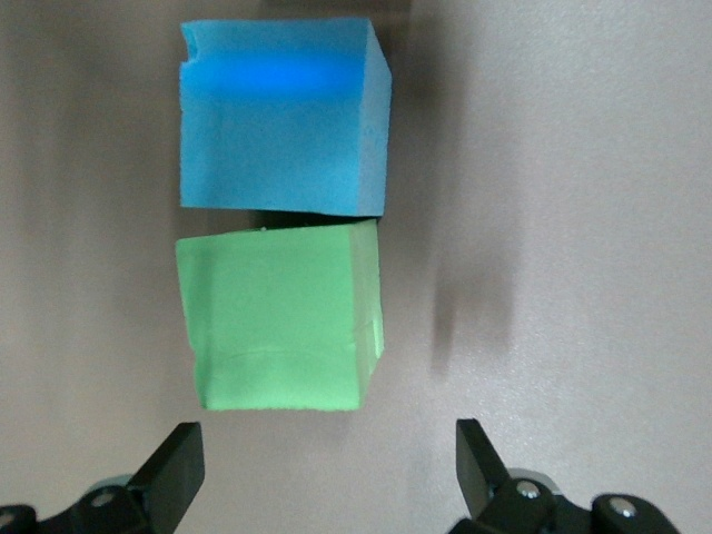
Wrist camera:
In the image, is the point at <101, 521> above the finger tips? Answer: no
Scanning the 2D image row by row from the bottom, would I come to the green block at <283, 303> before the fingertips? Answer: no
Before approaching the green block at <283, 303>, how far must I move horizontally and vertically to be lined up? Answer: 1.3 cm to the left, 5.2 cm up
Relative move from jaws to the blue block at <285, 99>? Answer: 1.2 cm to the left, 11.4 cm up, 2.0 cm back
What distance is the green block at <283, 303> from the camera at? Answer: 13.7 cm
